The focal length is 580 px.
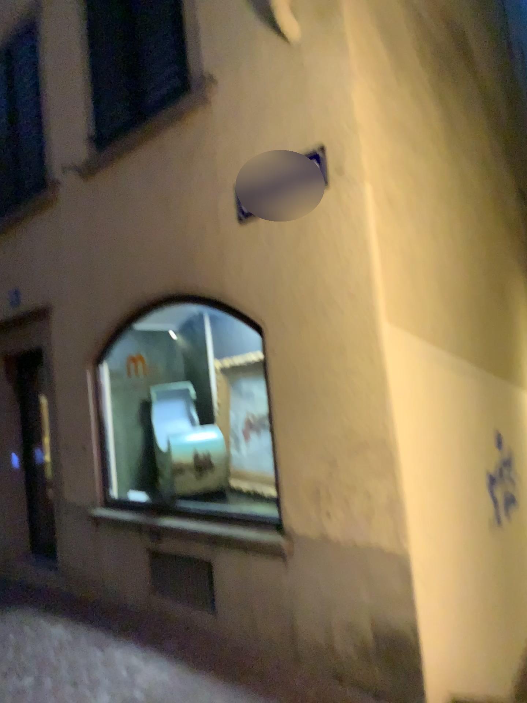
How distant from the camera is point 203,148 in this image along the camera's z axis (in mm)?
3434

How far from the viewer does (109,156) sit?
13.6 feet

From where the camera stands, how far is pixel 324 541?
2.85 metres

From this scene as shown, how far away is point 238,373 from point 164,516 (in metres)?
1.17

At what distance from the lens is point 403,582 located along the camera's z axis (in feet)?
8.25

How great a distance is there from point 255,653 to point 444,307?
7.49ft

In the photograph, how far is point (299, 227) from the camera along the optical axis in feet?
9.60

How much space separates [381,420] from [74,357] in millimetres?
2765

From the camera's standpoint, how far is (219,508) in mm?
3498

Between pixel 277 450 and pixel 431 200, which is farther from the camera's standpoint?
pixel 431 200

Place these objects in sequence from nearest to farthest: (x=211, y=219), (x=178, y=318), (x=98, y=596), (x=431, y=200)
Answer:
(x=211, y=219), (x=431, y=200), (x=178, y=318), (x=98, y=596)

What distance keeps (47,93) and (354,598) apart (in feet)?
13.7

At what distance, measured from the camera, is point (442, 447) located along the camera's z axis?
3180mm

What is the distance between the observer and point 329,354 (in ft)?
9.20

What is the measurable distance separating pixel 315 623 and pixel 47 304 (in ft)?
10.2

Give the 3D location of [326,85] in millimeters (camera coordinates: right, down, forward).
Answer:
(306, -1231, 2754)

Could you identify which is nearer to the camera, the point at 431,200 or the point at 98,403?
the point at 431,200

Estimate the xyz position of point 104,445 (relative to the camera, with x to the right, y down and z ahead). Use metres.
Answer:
(-1.23, 0.79, 4.51)

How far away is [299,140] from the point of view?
2.91 meters

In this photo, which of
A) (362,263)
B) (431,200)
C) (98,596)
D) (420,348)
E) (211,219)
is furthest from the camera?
(98,596)

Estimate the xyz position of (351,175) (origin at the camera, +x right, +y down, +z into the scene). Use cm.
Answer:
(42, -78, 270)

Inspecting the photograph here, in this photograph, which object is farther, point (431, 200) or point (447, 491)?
point (431, 200)

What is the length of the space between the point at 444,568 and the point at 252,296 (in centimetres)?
179
